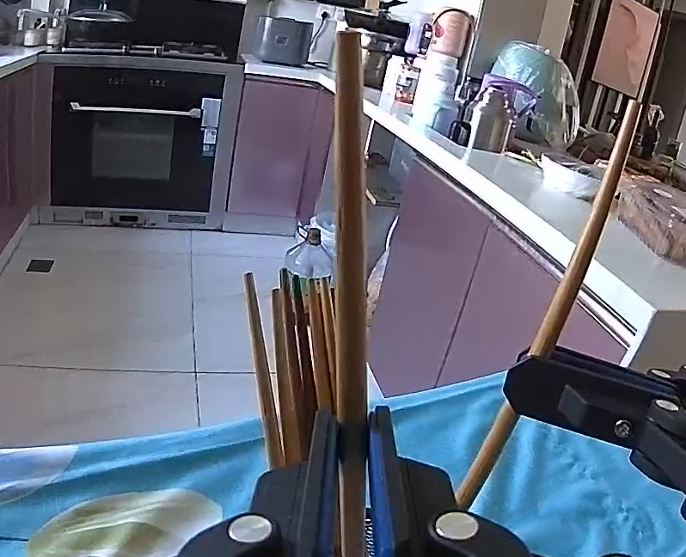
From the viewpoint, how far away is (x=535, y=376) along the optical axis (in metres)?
0.150

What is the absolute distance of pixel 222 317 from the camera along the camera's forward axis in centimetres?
183.3

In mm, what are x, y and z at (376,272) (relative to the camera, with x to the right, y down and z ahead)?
(109, -19, 1741)

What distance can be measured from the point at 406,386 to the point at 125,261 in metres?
1.300

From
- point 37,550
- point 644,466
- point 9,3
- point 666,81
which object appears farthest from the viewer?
point 666,81

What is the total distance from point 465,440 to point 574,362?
1.036 ft

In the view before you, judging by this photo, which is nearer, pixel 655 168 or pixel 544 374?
pixel 544 374

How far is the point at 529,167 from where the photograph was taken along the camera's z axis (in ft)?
3.960

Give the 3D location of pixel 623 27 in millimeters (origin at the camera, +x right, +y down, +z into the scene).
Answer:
(1962, -1781, 3043)

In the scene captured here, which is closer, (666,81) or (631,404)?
(631,404)

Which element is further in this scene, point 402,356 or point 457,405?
point 402,356

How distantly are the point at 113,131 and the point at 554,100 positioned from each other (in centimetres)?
173.8

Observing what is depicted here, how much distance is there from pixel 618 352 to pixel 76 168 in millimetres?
2207

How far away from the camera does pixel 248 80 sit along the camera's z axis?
2111mm

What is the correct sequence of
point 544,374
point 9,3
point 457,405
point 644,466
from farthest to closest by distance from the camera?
point 9,3 > point 457,405 > point 544,374 > point 644,466

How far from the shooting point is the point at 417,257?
130.1 cm

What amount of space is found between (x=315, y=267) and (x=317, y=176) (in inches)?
28.54

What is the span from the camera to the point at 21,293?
168.2 cm

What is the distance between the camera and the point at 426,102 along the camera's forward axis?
4.841 ft

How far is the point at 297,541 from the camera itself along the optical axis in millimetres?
78

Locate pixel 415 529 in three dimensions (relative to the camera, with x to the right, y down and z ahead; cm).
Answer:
(1.2, 4.2, 8.1)

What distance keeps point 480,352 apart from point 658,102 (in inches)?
153.25

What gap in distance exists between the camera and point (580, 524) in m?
0.368
